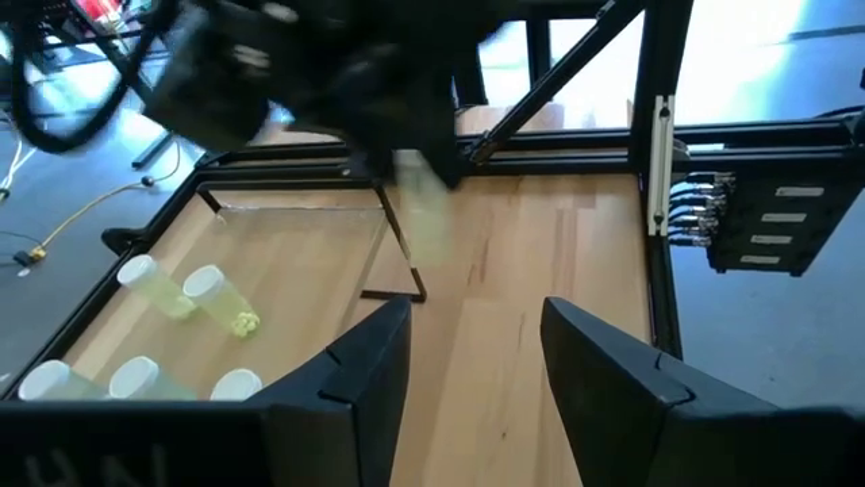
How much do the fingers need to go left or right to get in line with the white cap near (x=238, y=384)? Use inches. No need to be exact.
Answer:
left by 5 inches
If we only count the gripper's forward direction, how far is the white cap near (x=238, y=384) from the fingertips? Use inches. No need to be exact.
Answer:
approximately 4 inches
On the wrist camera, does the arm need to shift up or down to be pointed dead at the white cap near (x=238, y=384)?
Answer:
down
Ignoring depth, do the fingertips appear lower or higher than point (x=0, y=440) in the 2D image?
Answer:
higher
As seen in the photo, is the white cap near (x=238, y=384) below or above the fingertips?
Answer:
below
